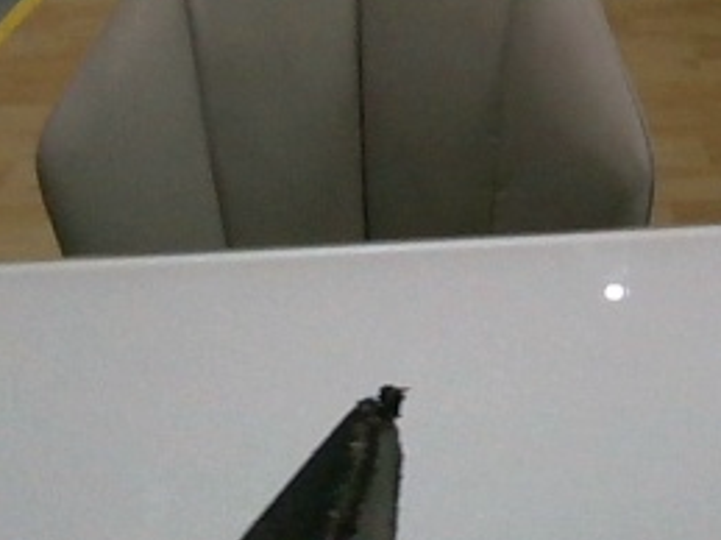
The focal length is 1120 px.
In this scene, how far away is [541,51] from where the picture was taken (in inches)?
33.17

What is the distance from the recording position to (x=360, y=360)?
2.196 feet

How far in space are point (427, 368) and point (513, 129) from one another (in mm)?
282

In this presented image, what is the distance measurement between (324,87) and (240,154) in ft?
0.302

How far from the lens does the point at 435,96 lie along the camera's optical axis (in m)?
0.899

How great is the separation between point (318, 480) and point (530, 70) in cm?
78.8

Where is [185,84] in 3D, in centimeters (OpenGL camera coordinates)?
(-14.2, 15.3, -93.5)

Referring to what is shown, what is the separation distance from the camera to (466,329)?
2.235 ft

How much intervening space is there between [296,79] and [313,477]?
86.1cm

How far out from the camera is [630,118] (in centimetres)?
82.2

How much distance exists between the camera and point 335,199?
963 mm

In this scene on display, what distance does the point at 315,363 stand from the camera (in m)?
0.672

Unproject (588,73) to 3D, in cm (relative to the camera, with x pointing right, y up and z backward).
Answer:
(17.4, 15.0, -82.8)

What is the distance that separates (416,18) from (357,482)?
830 millimetres

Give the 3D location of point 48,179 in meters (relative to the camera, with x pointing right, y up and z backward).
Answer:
(-0.241, 0.073, -0.914)

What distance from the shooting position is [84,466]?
24.62 inches

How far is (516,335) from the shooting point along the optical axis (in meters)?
0.670
